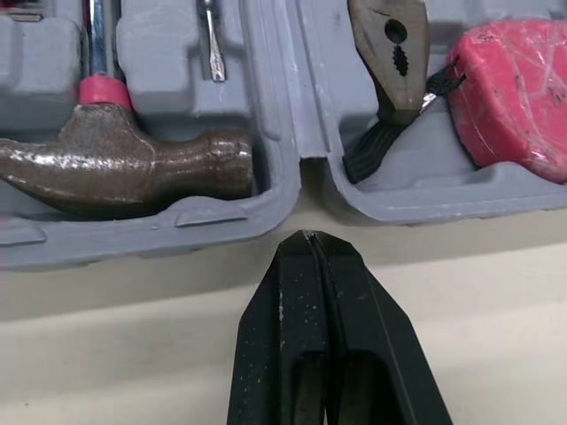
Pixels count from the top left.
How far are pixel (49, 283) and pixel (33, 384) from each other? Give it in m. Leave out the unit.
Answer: 0.023
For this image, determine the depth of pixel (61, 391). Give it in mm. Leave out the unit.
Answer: 81
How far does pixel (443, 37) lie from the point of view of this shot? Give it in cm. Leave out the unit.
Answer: 11.6
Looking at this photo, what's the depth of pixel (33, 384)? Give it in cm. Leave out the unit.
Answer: 8.0
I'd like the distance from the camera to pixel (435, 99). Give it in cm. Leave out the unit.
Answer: 11.2
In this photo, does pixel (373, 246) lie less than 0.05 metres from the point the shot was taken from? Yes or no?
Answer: no
